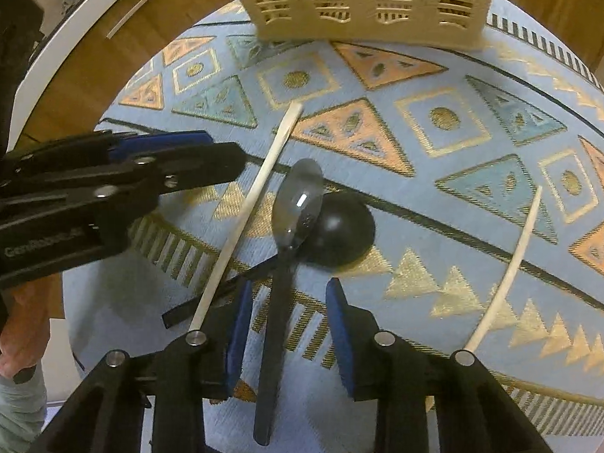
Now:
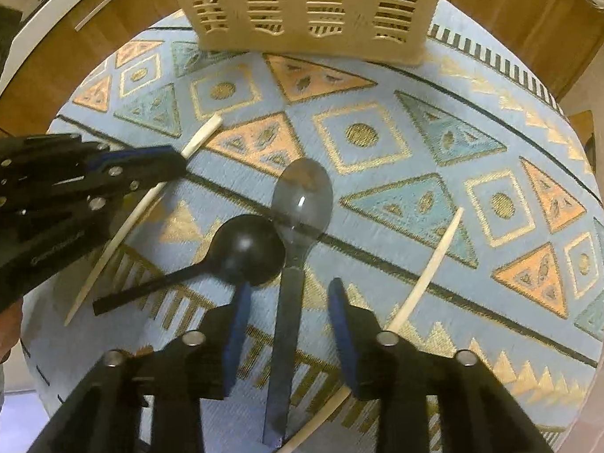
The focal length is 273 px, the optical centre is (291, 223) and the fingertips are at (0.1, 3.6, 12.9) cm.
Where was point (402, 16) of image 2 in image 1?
[463, 2]
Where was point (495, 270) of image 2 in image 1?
[571, 246]
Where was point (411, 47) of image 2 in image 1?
[473, 33]
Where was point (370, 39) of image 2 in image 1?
[436, 25]
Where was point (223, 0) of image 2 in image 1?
out of view
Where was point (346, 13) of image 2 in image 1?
out of view
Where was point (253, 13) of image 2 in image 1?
[317, 0]
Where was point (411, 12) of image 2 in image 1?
out of view
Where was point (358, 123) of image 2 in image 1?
[439, 107]
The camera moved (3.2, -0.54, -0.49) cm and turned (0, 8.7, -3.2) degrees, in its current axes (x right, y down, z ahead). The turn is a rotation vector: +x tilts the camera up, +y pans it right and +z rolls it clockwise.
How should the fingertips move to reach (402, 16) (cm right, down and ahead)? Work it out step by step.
Same point in image 1: (463, 2)
Lens distortion: too large to triangulate
Depth by eye: about 12.5 cm
Right of the camera: about 7.1 cm
Down from the camera: about -13.1 cm
From the fingertips = (right, down, depth) - fingertips = (7.1, -13.1, 12.5) - (0.1, 3.6, 12.9) = (7.0, -16.7, -0.4) cm
Between the fingers? no
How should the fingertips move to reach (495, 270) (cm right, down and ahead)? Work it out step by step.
Same point in image 1: (571, 246)
Lens distortion: too large to triangulate
Depth by eye: about 12.6 cm
Right of the camera: about 12.1 cm
Down from the camera: about 2.8 cm
From the fingertips = (right, down, depth) - fingertips = (12.1, 2.8, 12.6) - (0.1, 3.6, 12.9) = (12.0, -0.8, -0.3) cm
Between the fingers? no
